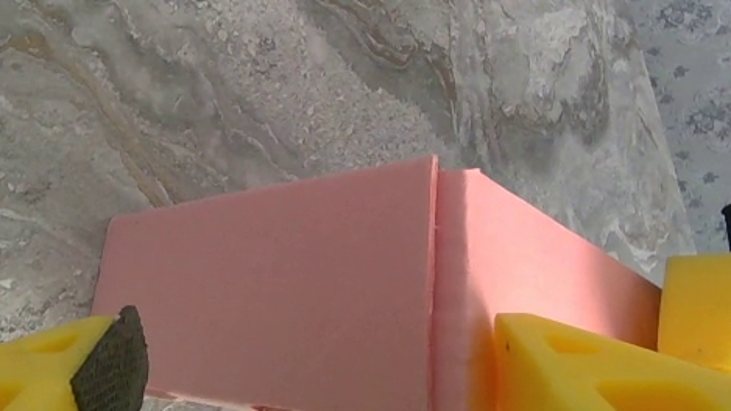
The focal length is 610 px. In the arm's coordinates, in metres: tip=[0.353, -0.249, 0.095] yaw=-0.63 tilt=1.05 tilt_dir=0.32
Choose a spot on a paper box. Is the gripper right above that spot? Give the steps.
Paper box: at (290, 290)
Where the gripper would land: (67, 341)
Error right in the image ≈ 0.007 m
Error up in the image ≈ 0.009 m
Image right, in the arm's axes = (cos(yaw), sin(yaw)) = (cos(-0.63), sin(-0.63)) = (0.808, -0.589)
Image up, in the arm's axes = (-sin(yaw), cos(yaw)) = (0.589, 0.808)
Move = error right × image right + error up × image up = 0.007 × (0.808, -0.589) + 0.009 × (0.589, 0.808) = (0.011, 0.003) m
New position = tip + move = (0.353, -0.249) + (0.011, 0.003) = (0.364, -0.246) m
Length of the move = √(0.011² + 0.003²) = 0.011 m
Lined up (within 0.02 m)? 0.011 < 0.02, so yes
